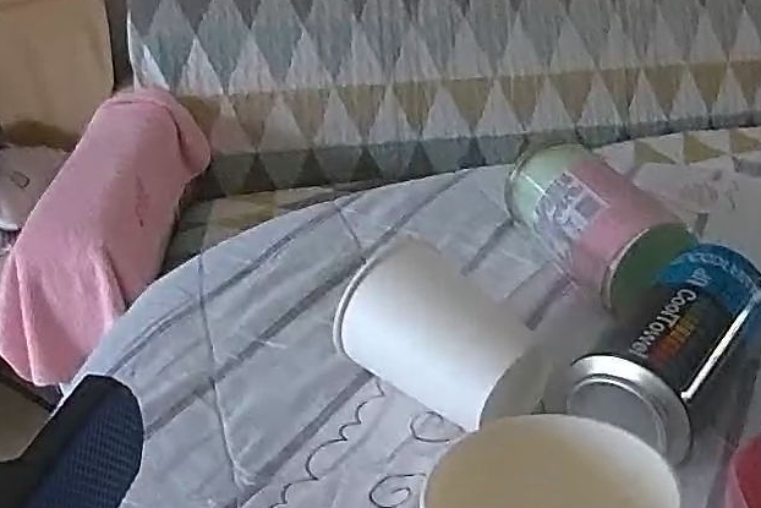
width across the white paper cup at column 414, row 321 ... 0.06 m.
